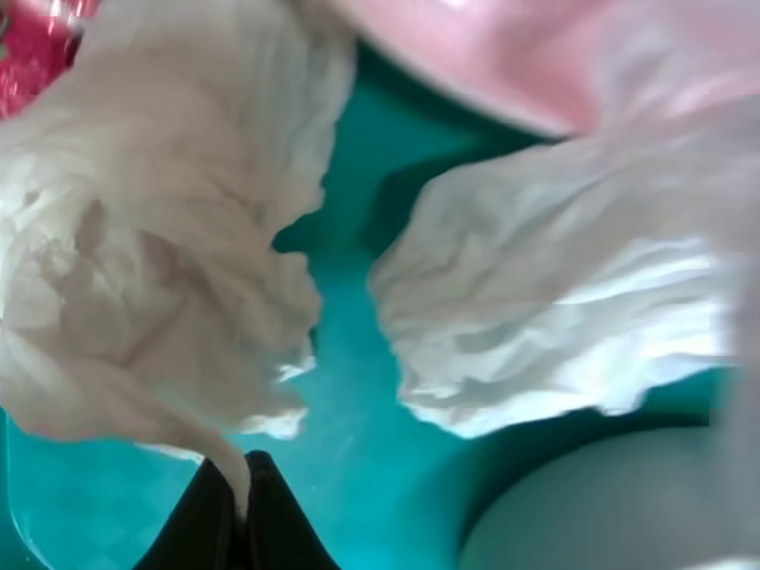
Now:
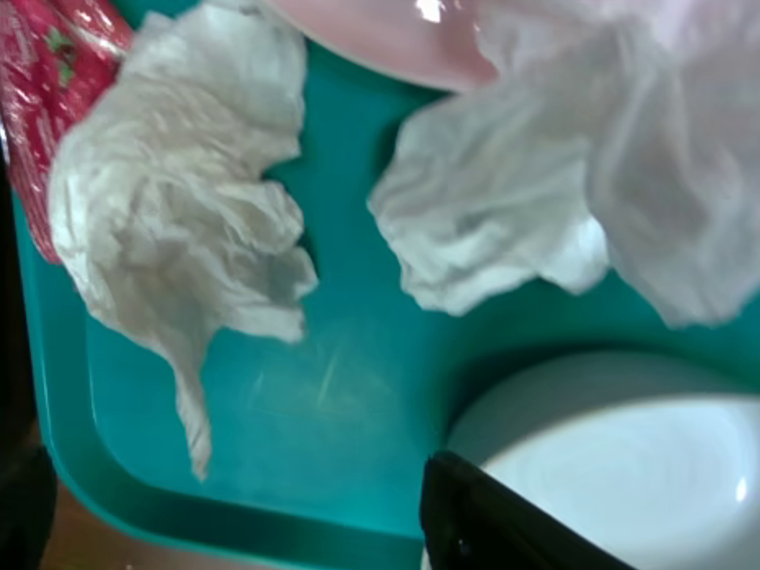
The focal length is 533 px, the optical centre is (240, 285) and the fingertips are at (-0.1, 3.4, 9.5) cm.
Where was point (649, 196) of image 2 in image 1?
out of view
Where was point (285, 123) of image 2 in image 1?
[311, 155]
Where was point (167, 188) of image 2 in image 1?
[151, 238]
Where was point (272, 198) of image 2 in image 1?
[287, 274]
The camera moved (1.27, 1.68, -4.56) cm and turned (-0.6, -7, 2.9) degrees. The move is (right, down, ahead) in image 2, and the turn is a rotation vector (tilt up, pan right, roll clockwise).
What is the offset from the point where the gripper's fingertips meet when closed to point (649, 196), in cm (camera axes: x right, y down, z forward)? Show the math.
Same point in image 1: out of view, so can't triangulate
Estimated depth ≈ 11.1 cm
Right of the camera = (x - centre x) × depth / focal length = (649 - 240) × 11.1 / 533 = 8.5 cm
Down from the camera = (y - centre y) × depth / focal length = (196 - 285) × 11.1 / 533 = -1.9 cm
Offset = (right, down, depth) - fingertips = (8.5, -1.9, 11.1) - (-0.1, 3.4, 9.5) = (8.6, -5.3, 1.6) cm
Between the fingers? no
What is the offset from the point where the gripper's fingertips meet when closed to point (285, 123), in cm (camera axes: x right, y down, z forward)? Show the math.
Same point in image 1: (311, 155)
Lens distortion: small
Corrected for the turn = (311, 155) rotated by (0.6, 7, -2.9) degrees = (372, 141)
Parallax in x = 372 - 285 = 87 px
Pixels from centre = 372 - 240 = 132 px
Depth = (focal length × move right - pixels from centre × move ahead) / parallax = (533 × 1.27 - 132 × (-4.56)) / 87 = (676.91 - (-601.92)) / 87 = 1278.83 / 87 = 14.7 cm
Right of the camera = (x - centre x) × depth / focal length = (285 - 240) × 14.7 / 533 = 1.2 cm
Down from the camera = (y - centre y) × depth / focal length = (123 - 285) × 14.7 / 533 = -4.5 cm
Offset = (right, down, depth) - fingertips = (1.2, -4.5, 14.7) - (-0.1, 3.4, 9.5) = (1.3, -7.9, 5.2) cm
Between the fingers? no
